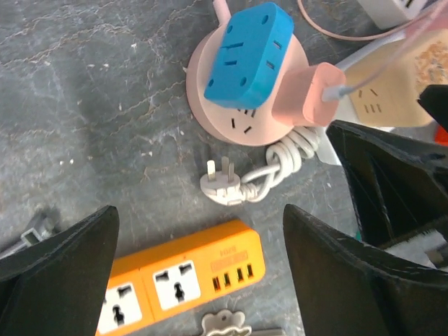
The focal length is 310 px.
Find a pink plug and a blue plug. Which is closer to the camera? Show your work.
Pink plug: pixel (301, 110), depth ≈ 21.6 cm
Blue plug: pixel (250, 56), depth ≈ 19.0 cm
Depths: 19.0 < 21.6
Answer: blue plug
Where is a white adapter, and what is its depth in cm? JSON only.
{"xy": [390, 14], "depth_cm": 28.8}
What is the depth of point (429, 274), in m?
0.07
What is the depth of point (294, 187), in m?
0.31
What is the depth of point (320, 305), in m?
0.10
